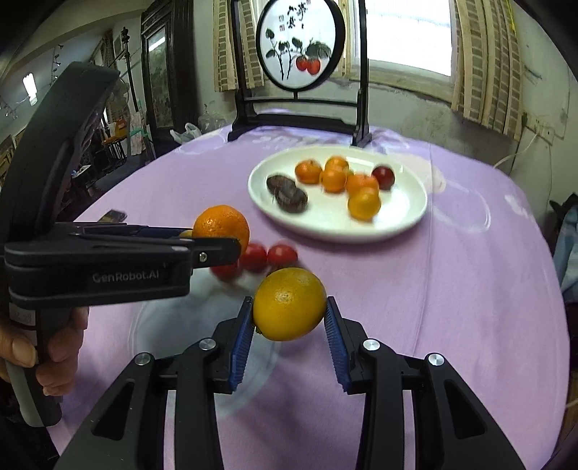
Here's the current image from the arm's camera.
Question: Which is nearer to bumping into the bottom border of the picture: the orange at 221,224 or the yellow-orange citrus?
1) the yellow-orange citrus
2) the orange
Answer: 1

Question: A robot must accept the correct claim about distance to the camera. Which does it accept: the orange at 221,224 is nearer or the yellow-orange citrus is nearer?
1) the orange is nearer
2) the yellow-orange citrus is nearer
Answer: 2

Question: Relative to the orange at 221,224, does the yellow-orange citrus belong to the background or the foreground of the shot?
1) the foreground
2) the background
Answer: 1

